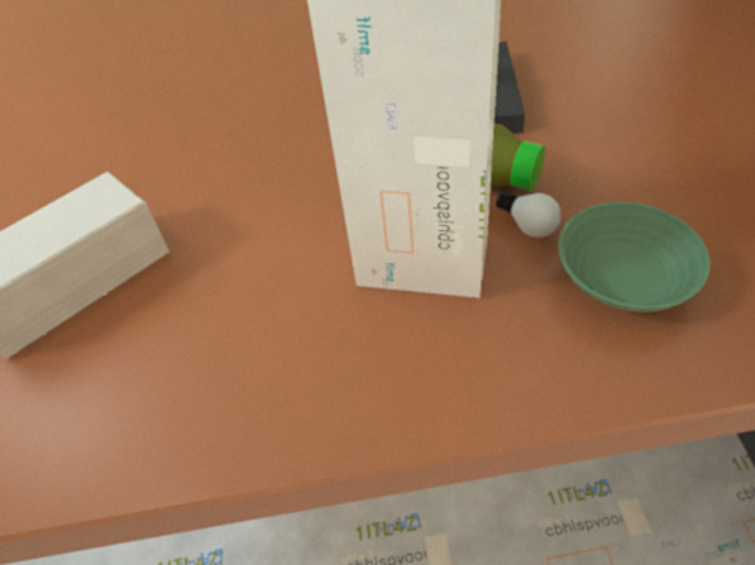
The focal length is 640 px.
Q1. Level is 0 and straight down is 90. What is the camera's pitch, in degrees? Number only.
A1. 49

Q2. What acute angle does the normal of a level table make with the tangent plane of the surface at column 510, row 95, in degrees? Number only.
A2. 90

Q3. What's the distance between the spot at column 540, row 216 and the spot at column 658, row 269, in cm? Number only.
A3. 7.5

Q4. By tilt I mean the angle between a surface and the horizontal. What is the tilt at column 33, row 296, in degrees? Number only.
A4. 90

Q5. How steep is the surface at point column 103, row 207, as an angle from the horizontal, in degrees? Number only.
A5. 0

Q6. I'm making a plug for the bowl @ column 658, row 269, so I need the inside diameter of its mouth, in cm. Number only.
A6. 7.8

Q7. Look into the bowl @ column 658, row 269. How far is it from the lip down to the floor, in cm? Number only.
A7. 1.8

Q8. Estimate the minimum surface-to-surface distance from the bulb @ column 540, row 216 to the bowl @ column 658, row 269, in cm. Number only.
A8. 0.9

